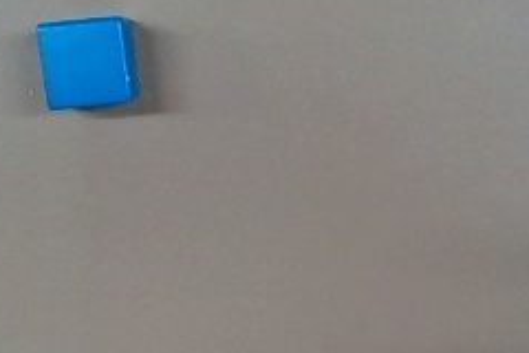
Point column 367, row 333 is 0.0 cm above the tabletop.
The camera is 55.6 cm above the tabletop.
